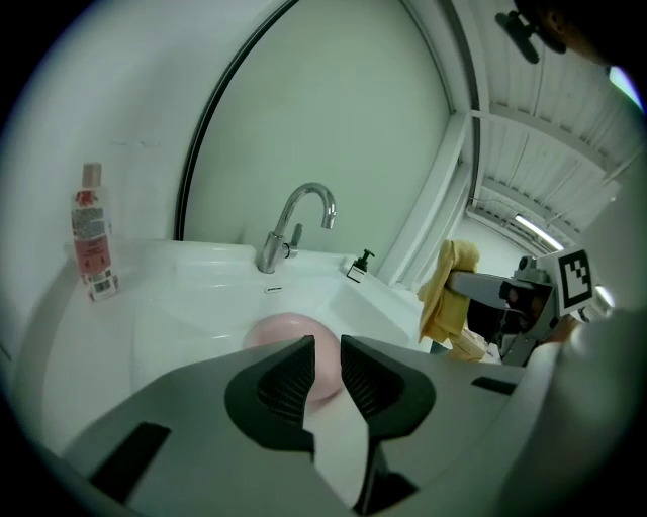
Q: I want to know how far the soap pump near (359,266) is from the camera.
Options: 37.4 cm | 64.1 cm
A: 64.1 cm
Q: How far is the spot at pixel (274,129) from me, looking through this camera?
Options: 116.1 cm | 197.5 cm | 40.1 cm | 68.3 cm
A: 40.1 cm
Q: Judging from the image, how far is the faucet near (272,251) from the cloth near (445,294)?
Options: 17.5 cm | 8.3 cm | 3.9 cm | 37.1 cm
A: 37.1 cm
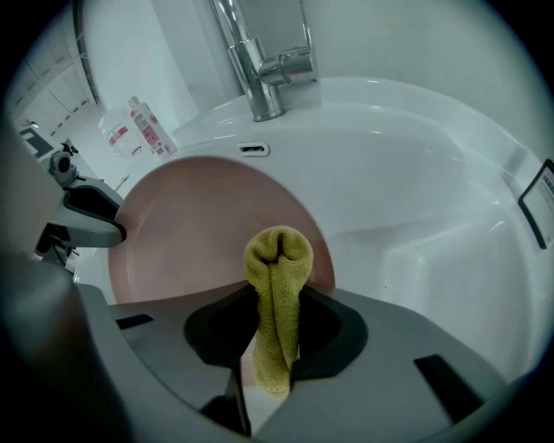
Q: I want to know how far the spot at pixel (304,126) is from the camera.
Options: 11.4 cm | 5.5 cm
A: 11.4 cm
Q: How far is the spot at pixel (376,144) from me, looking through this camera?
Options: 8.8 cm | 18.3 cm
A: 8.8 cm
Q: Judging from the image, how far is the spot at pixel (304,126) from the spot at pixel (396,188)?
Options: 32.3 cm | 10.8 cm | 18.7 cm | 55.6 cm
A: 10.8 cm
